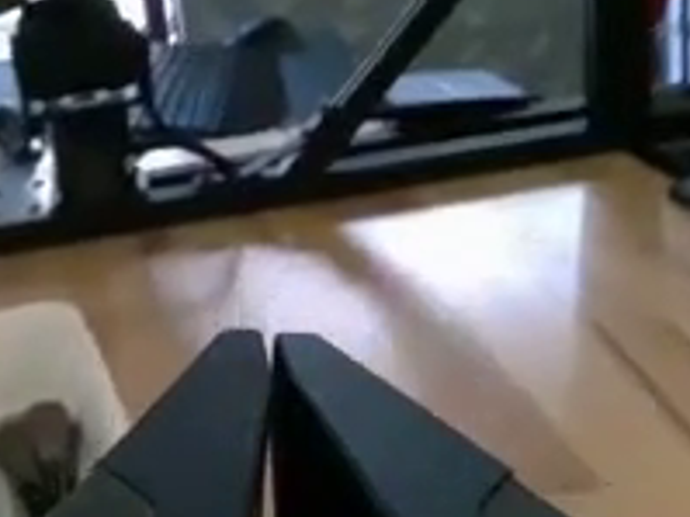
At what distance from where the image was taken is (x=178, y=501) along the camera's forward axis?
69mm

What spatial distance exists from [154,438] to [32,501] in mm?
426

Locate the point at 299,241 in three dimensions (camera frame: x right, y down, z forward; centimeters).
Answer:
(-3.1, -1.2, 72.6)

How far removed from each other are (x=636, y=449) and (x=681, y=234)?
222 millimetres

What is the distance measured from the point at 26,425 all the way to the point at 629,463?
0.263 m

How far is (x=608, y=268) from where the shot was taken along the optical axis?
649 millimetres

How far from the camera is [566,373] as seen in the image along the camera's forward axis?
21.65 inches

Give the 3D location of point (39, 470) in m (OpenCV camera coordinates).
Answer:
(-0.137, 0.095, 0.494)

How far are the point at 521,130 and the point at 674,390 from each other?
0.330 meters

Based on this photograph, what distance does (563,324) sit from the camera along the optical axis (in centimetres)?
59.3

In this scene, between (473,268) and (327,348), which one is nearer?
(327,348)

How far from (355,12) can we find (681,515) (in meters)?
2.167

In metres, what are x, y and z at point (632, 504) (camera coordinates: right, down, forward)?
(0.107, 0.093, 0.457)

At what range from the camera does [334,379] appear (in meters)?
0.092

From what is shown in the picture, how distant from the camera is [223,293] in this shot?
0.663 meters

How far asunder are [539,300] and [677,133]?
0.882 ft

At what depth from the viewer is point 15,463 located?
495mm

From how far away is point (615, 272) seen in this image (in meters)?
0.643

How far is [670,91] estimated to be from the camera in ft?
2.763
